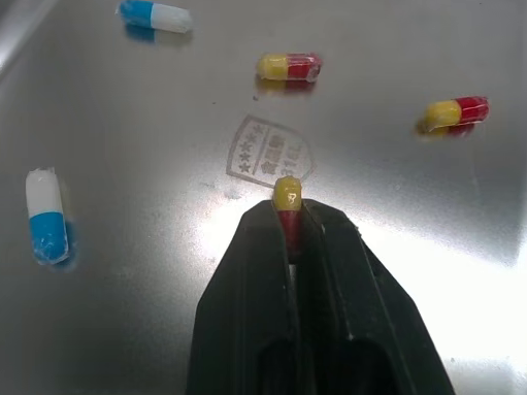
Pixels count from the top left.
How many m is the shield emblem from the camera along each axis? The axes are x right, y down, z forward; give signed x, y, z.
[0.005, -0.007, 0.116]
